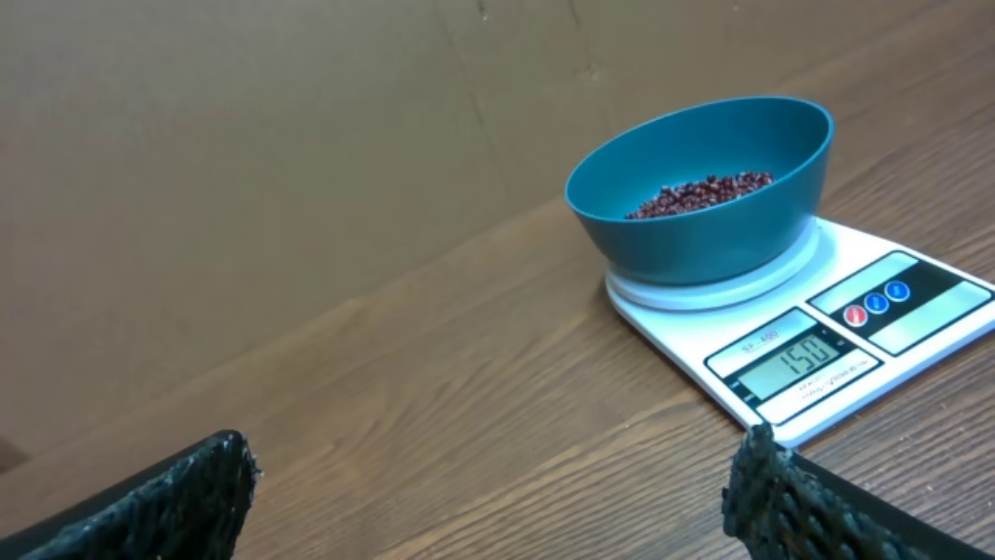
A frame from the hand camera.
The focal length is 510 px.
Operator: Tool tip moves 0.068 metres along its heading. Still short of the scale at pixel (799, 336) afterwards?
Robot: yes
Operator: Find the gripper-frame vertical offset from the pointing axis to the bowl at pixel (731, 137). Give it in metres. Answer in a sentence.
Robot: Nudge it 0.003 metres up.
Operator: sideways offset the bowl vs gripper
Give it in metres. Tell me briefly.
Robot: Probably 0.174 metres right.
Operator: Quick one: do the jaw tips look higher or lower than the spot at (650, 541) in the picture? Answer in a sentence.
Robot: In the picture, the jaw tips appear higher than the spot at (650, 541).
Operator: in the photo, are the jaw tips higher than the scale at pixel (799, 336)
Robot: No.
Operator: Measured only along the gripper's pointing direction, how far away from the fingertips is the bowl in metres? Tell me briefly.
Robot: The bowl: 0.317 metres.
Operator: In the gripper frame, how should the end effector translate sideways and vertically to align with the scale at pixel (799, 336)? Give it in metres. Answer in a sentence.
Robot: Go 0.166 metres right and 0.077 metres down.
